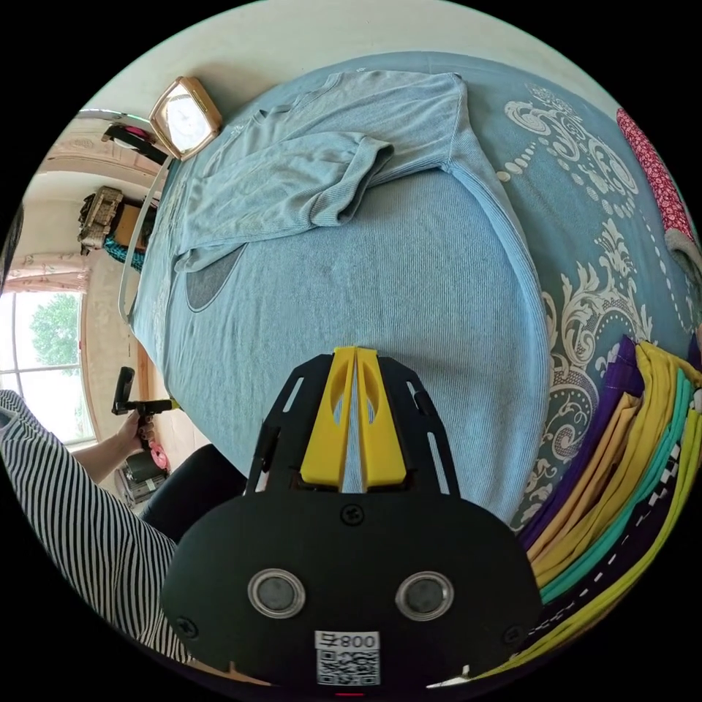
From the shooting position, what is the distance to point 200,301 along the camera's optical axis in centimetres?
35.7

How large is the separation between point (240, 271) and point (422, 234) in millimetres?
285

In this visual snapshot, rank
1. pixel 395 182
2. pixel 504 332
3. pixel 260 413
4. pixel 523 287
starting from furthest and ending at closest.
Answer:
pixel 260 413
pixel 395 182
pixel 504 332
pixel 523 287

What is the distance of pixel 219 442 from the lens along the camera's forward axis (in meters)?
0.337

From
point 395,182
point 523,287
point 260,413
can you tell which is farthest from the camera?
point 260,413

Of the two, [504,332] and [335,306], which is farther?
[335,306]

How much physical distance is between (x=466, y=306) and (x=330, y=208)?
0.586 ft

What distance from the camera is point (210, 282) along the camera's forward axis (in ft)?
1.114

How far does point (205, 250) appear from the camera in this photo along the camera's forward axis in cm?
33.7

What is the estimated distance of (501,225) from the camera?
0.133m

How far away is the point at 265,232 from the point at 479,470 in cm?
39.7

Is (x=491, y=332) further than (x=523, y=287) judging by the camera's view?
Yes

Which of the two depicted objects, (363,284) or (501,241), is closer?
(501,241)

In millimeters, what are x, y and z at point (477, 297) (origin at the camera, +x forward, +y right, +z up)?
(167, 116, 55)

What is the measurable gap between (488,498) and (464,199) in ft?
1.042

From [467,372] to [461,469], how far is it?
0.337 feet

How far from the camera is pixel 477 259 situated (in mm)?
163

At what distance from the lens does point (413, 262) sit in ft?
0.621

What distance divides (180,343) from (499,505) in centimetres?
67.3

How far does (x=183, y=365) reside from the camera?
0.395m

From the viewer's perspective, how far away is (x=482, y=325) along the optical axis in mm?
166

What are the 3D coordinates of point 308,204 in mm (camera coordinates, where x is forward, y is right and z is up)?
(200, -54, 180)

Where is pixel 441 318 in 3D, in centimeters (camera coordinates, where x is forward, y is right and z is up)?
(18.2, 8.3, 3.7)
